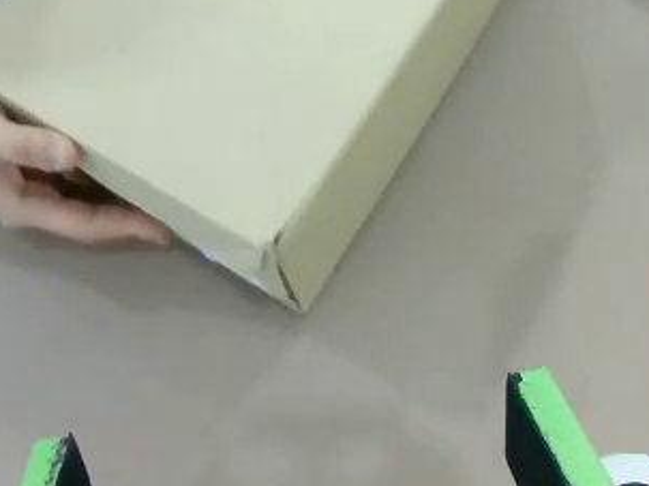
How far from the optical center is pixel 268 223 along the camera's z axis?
352mm

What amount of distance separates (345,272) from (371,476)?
4.82 inches

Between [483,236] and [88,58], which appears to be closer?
[88,58]

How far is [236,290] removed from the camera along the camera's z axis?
0.467m

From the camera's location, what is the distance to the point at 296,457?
1.437 ft

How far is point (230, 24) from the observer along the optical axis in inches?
15.28

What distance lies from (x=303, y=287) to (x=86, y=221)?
0.410 ft

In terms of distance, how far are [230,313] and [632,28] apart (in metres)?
0.345

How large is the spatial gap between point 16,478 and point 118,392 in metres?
0.086

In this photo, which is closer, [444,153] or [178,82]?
[178,82]

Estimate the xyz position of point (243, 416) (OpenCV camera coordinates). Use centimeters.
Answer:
(-4.7, 10.2, 44.6)

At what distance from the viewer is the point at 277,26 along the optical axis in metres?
0.385

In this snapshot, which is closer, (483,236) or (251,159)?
(251,159)

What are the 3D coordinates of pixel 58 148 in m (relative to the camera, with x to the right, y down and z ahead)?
(-0.130, -0.046, 0.361)

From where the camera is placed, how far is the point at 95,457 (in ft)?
1.442

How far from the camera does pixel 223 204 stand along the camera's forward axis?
0.356 m

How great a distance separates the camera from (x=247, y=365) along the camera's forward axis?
17.89 inches

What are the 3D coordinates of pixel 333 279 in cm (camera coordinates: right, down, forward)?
(0.6, 2.2, 46.8)

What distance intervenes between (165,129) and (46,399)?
0.646ft

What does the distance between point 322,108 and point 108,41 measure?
12.1 cm

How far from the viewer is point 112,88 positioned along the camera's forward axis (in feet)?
1.239
